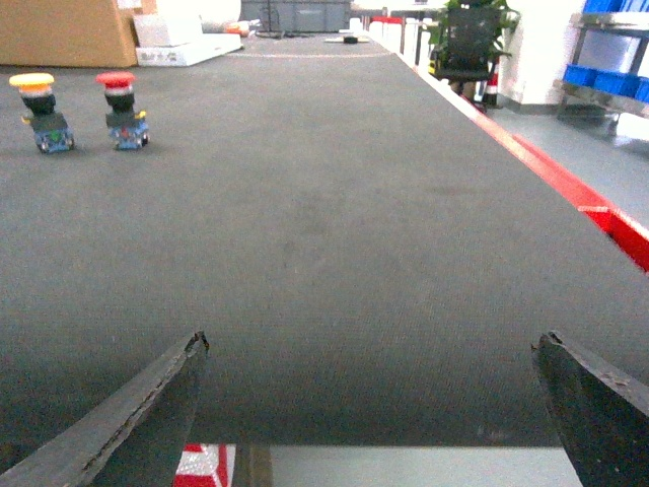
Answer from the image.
Can you tell how much farther the camera is from the spot at (209, 62) than from the spot at (473, 151)?
Answer:
About 0.719 m.
Give me the depth of the spot at (523, 282).
Answer:
About 0.256 m.
How much distance separates the camera from the spot at (593, 300)?
Answer:
About 0.243 m.
How far from the camera would you say the spot at (413, 312) is?
Answer:
About 0.234 m.
